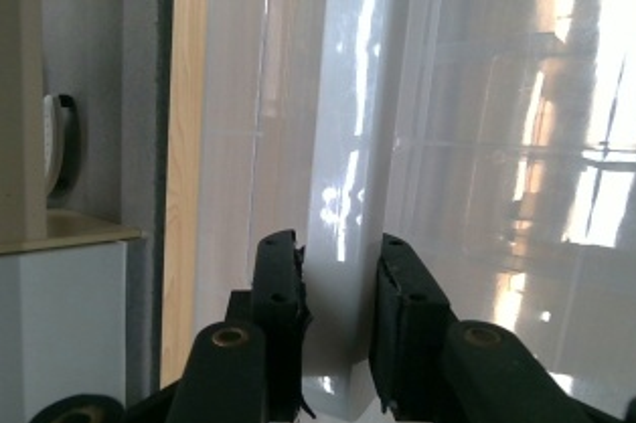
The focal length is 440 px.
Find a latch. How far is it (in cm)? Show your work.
Pixel: (341, 343)
Edges: (309, 203), (384, 211)
Span in pixels = sqrt((384 - 309)^2 + (211 - 203)^2) = 75 px
Real span ≈ 1.6 cm
Distance from the camera = focal length * real span / span in pixels = 440 * 1.6 / 75 = 9.4 cm
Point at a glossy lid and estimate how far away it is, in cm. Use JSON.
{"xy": [541, 203], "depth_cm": 25.8}
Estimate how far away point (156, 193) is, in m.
1.477
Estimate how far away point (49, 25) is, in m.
1.809
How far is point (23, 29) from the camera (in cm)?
118.8
